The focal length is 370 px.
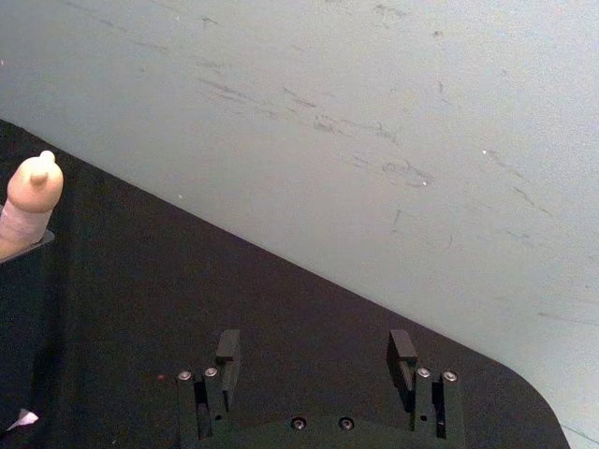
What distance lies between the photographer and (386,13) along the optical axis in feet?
1.10

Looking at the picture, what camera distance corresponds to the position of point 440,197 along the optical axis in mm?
382

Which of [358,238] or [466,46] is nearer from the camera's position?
[466,46]

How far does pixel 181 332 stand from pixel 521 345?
371mm

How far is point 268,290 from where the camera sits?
383 millimetres

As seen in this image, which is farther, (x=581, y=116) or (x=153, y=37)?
(x=153, y=37)

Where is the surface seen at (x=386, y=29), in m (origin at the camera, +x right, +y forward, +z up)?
(0.082, 0.341, 0.182)

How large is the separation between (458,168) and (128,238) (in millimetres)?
340

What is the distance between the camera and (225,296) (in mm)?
352

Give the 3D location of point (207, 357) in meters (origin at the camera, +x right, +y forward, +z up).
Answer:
(-0.070, 0.286, -0.104)

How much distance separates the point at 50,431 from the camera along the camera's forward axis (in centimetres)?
21.4

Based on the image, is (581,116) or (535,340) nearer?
(581,116)

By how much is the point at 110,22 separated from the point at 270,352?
0.40m

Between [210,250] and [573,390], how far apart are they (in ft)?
1.45

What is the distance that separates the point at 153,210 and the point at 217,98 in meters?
0.15

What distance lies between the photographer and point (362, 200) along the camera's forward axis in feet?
1.33

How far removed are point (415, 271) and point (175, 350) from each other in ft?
0.88

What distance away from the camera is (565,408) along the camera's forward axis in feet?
1.40

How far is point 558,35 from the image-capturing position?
0.31 meters

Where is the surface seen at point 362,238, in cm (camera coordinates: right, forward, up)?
(7.4, 42.1, -1.6)

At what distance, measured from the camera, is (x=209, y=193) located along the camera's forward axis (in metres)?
0.45
